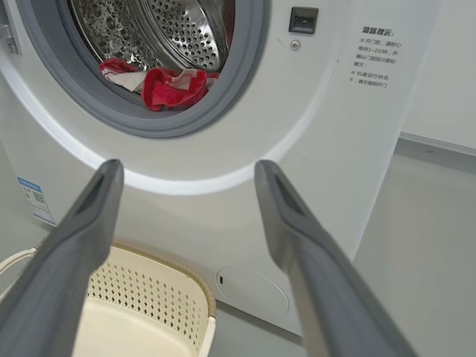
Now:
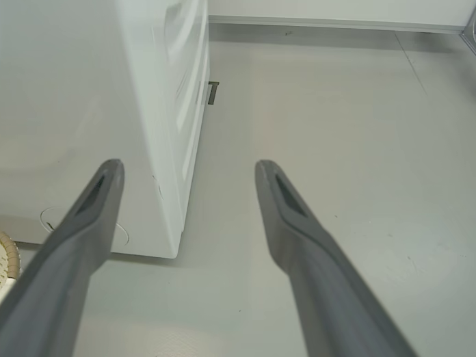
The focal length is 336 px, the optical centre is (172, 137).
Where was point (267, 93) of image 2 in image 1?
[409, 208]
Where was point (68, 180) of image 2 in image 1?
[270, 249]
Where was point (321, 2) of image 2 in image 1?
[475, 134]
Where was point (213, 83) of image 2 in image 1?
hidden
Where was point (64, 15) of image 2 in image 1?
[349, 147]
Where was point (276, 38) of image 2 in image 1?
[419, 156]
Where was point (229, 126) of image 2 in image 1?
[371, 232]
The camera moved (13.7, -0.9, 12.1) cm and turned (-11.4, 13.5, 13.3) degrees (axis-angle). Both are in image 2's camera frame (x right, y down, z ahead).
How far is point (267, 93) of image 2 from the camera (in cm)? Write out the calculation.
In image 1: (409, 208)
Lens distortion: too large to triangulate
Depth by eye ≈ 67.8 cm
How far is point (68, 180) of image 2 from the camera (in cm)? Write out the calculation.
In image 1: (270, 249)
Lens distortion: small
Corrected for the turn = (270, 249) rotated by (11.4, -13.5, -13.3) degrees = (200, 161)
Parallax in x = 200 − 68 = 132 px
Pixels from centre = 200 − 172 = 28 px
Depth = (focal length × move right − pixels from centre × move ahead) ÷ parallax = (336 × 13.7 − 28 × 12.1) ÷ 132 = (4603.2 − 338.8) ÷ 132 = 4264.4 ÷ 132 = 32.3 cm
